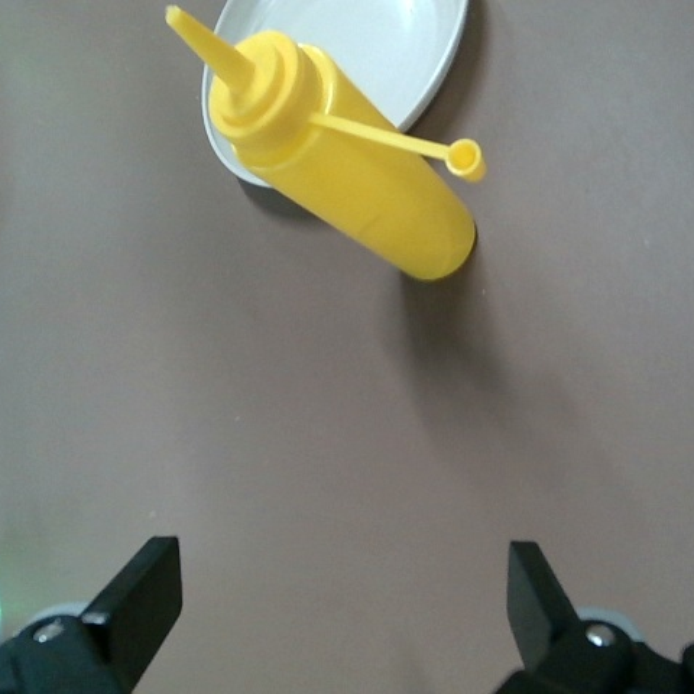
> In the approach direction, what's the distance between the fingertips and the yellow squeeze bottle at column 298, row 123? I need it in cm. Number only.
3.7
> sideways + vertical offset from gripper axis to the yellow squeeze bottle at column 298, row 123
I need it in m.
0.018 left / 0.131 up
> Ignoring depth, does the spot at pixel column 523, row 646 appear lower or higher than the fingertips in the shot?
lower
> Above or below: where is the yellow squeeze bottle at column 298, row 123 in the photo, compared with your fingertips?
above
